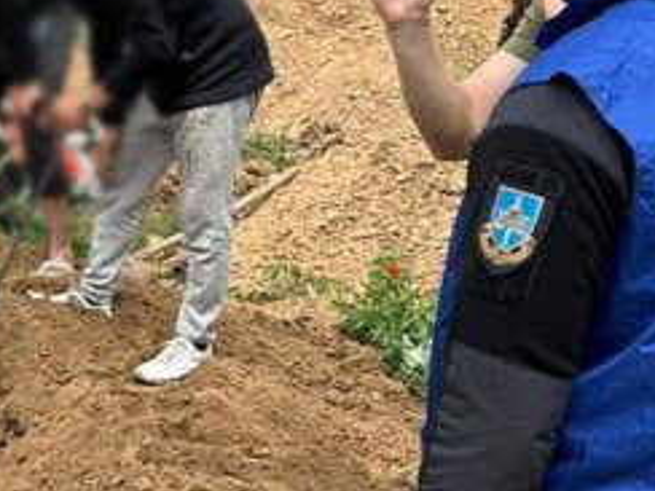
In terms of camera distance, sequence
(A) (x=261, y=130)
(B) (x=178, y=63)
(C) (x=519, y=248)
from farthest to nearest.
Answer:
1. (A) (x=261, y=130)
2. (C) (x=519, y=248)
3. (B) (x=178, y=63)

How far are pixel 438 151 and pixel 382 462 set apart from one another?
312cm

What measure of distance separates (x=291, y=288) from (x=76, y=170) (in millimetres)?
6826

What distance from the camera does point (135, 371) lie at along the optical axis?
6.37 metres

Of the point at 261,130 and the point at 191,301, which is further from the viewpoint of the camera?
the point at 261,130

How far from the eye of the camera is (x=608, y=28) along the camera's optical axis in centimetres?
227

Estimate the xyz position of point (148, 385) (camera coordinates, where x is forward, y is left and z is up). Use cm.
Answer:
(628, 74, -58)

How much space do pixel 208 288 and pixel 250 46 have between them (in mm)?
4283

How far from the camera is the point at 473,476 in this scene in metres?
2.22

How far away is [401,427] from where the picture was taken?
6546 mm

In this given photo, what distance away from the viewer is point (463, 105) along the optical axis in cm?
305

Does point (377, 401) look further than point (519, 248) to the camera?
Yes

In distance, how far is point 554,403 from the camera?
2210 mm

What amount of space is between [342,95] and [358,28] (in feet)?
5.54

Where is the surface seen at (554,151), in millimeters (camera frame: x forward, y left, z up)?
(2158, -304, 127)

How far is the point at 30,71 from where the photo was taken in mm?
1319

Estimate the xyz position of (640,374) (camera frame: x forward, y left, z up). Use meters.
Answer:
(2.26, -0.44, -0.18)

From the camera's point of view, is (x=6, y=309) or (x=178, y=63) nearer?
(x=178, y=63)

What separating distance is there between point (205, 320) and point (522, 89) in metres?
4.26

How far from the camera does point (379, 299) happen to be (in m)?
7.59

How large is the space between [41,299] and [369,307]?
1643 mm

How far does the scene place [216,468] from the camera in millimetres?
5506

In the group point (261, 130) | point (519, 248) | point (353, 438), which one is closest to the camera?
point (519, 248)
